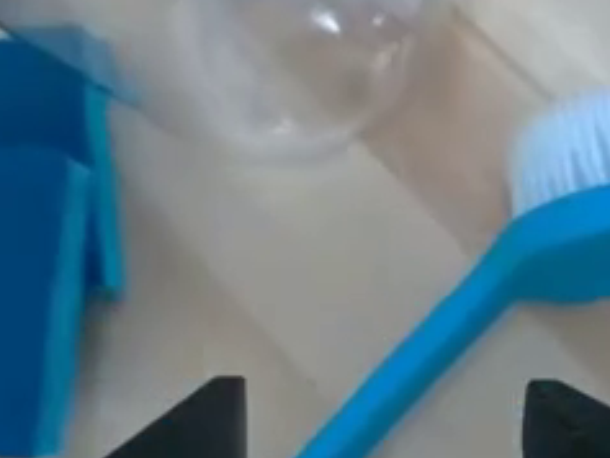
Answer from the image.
farther item, pixel column 585, row 219 vs pixel column 477, row 140 = Pixel column 477, row 140.
camera-to-pixel column 129, row 376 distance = 7.7in.
3D distance between pixel column 505, row 358 and pixel column 129, row 376 = 3.4in.
measured depth of pixel column 505, row 358 = 6.9in.
pixel column 379, row 307 depth from viewpoint = 7.2in.
depth of pixel column 6, row 201 = 6.9in.
